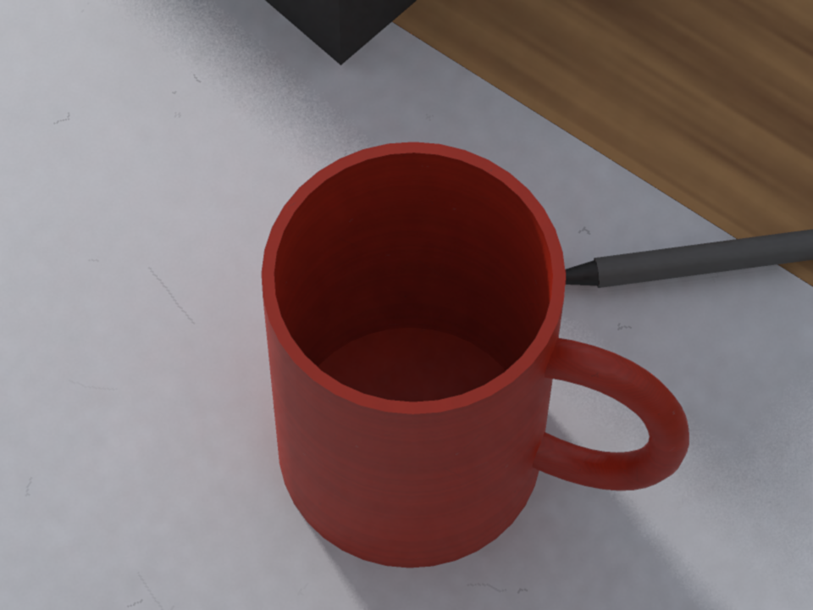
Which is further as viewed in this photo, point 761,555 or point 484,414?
point 761,555

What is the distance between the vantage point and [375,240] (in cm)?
64.8

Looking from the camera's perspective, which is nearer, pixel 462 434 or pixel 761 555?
pixel 462 434

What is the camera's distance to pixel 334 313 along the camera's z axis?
2.211 feet

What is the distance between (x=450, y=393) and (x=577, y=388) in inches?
1.39

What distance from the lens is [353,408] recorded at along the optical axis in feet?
1.920

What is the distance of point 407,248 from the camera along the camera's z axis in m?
0.656

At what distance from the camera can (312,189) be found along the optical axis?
1.989ft

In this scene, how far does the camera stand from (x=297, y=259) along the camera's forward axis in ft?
2.053

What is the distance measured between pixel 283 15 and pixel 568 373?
0.190m

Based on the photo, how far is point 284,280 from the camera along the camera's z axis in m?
0.621

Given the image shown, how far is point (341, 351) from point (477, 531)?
0.223 ft

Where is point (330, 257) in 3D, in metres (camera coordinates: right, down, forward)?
(-0.019, -0.012, 0.644)

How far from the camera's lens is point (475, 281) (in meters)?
0.662

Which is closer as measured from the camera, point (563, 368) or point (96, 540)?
point (563, 368)

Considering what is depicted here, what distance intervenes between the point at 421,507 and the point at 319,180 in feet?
0.287

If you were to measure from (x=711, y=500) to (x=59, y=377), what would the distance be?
0.180m

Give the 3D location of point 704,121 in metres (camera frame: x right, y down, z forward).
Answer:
(0.085, -0.053, 0.732)

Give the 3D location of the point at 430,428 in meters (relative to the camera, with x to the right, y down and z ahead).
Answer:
(0.006, 0.028, 0.589)

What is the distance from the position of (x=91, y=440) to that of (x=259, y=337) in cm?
5.4

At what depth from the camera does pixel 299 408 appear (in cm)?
60.9
